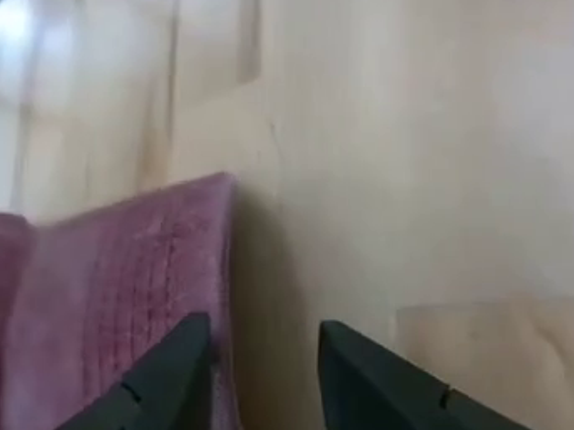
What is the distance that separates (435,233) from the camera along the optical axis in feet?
0.44

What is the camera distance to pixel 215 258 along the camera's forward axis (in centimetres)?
14.3

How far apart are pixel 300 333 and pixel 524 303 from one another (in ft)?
0.19

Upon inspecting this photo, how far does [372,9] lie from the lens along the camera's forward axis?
16.3 centimetres

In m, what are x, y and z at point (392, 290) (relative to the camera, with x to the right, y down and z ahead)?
(0.025, 0.019, 0.136)

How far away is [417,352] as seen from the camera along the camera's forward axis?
0.422ft

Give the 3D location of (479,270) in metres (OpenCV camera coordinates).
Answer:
(0.042, 0.012, 0.125)

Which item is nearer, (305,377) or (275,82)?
(305,377)

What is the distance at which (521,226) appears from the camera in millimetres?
123

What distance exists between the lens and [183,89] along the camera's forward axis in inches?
8.22

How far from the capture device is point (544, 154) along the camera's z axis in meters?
0.12

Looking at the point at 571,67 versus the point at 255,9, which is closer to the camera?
the point at 571,67

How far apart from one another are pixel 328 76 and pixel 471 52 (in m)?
0.04

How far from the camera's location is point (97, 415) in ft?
0.20

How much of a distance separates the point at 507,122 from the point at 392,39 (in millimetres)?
43

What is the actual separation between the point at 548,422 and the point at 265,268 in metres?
0.08

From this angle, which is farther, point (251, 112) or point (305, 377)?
point (251, 112)
